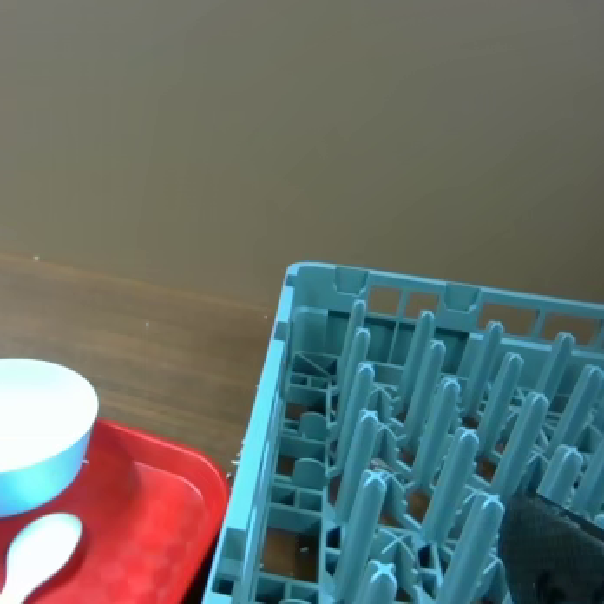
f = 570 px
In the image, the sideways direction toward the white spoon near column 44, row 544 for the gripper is left.
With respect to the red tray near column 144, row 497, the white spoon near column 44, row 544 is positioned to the left in the frame.
